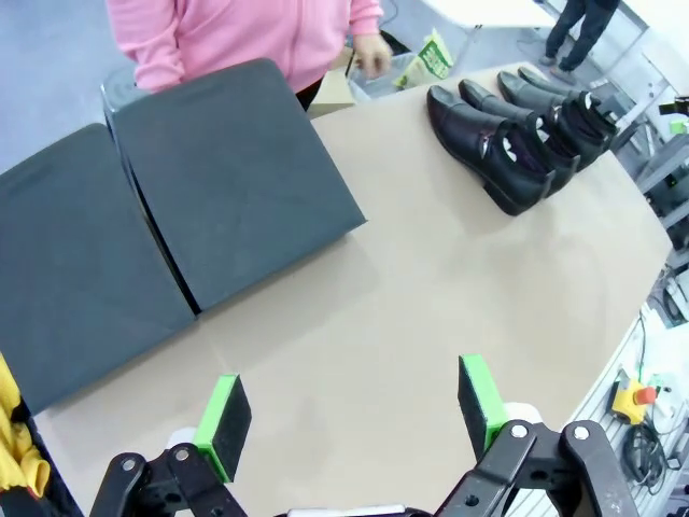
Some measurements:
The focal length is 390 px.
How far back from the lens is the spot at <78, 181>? about 33.8 centimeters
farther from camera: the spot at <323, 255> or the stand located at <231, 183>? the spot at <323, 255>
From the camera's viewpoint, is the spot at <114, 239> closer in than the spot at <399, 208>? yep
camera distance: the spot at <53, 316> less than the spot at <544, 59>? yep
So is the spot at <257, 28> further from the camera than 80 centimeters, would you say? nope
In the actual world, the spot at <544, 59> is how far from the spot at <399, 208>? about 306.6 centimeters
